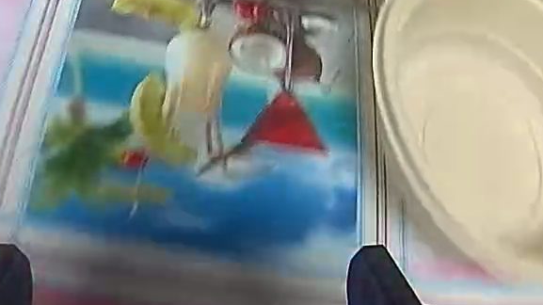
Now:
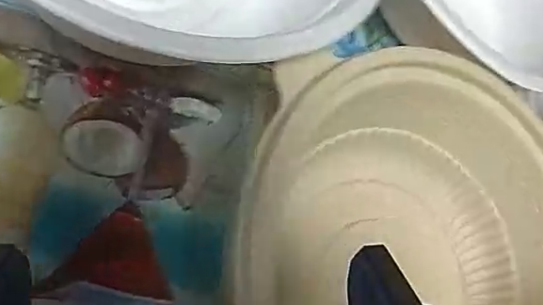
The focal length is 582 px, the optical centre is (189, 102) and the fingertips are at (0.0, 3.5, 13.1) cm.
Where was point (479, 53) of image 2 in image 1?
out of view
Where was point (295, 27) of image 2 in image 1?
out of view
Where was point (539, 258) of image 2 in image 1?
out of view
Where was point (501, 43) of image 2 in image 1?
out of view
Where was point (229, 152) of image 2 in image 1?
[349, 48]
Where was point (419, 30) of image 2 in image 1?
out of view
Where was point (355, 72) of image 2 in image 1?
out of view
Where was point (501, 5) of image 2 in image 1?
out of view
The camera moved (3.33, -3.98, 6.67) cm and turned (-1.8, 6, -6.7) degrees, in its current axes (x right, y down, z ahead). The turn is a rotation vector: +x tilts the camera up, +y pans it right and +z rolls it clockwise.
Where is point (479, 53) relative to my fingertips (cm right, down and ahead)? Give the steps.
Same point in image 1: out of view, so can't triangulate
Estimated depth ≈ 19.0 cm
Right of the camera ≈ 10.4 cm
Down from the camera ≈ -1.8 cm
From the fingertips = (right, down, depth) - fingertips = (10.4, -1.8, 19.0) - (0.0, 3.5, 13.1) = (10.4, -5.3, 5.9) cm
Between the fingers? no
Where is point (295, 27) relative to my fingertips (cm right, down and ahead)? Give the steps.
Same point in image 1: out of view, so can't triangulate
Estimated depth ≈ 16.4 cm
Right of the camera = (x - centre x) × depth / focal length = (295 - 189) × 16.4 / 582 = 3.0 cm
Down from the camera = (y - centre y) × depth / focal length = (27 - 102) × 16.4 / 582 = -2.1 cm
From the fingertips = (right, down, depth) - fingertips = (3.0, -2.1, 16.4) - (0.0, 3.5, 13.1) = (3.0, -5.6, 3.3) cm
Between the fingers? no
